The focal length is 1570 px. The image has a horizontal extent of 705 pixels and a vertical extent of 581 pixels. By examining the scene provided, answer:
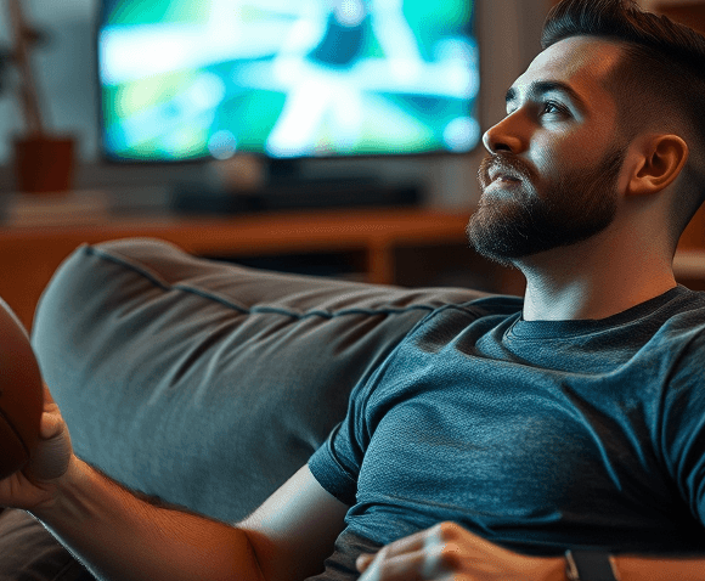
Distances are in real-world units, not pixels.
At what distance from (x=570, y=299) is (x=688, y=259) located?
2410 millimetres

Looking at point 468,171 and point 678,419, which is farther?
point 468,171

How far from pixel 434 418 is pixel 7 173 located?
3.30 metres

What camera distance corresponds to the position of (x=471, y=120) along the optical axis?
4.31 meters

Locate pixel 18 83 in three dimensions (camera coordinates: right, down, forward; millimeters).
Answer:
(-938, -581, 4499)

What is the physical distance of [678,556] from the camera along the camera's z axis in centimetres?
124

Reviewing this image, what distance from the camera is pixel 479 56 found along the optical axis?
14.2 ft

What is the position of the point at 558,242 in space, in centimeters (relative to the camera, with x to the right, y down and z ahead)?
(20, -5, 152)

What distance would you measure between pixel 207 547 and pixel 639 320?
0.48m

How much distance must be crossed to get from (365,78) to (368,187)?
1.04 ft

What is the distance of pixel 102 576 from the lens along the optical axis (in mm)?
1557

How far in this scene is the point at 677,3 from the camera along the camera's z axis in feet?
12.9

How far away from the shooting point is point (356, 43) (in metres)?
4.22

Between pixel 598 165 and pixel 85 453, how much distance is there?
2.61 feet

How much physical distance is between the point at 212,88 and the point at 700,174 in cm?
273

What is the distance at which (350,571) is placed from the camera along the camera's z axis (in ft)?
4.76

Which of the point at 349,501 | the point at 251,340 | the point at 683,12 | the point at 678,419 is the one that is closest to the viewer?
the point at 678,419

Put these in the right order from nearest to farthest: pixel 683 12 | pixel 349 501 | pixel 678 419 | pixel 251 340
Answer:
pixel 678 419
pixel 349 501
pixel 251 340
pixel 683 12

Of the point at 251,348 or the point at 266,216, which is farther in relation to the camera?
the point at 266,216

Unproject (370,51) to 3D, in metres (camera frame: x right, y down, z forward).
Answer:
(0.05, -0.63, 4.23)

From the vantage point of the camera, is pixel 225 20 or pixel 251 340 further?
pixel 225 20

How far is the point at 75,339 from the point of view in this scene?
6.79ft

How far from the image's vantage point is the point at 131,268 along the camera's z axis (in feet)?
6.95
